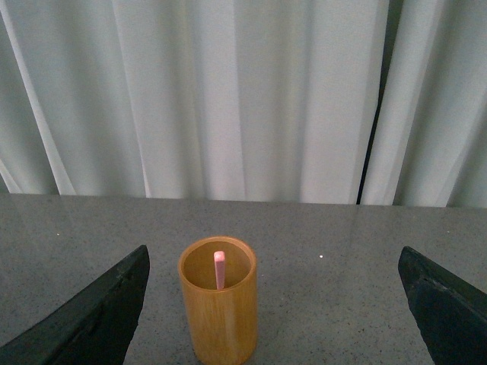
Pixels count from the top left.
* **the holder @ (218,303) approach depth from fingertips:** 11.2 cm
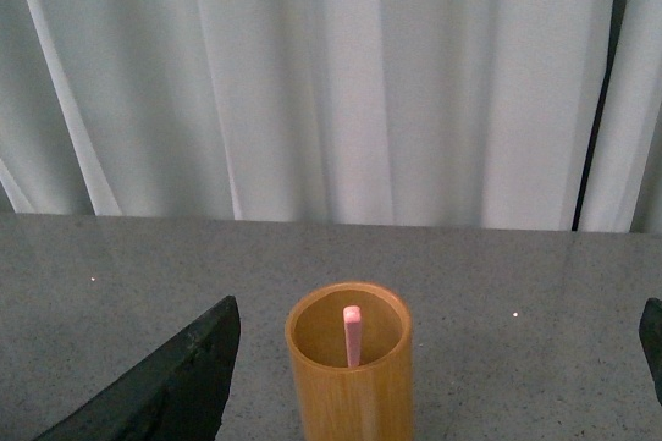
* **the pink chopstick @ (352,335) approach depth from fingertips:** 8.7 cm
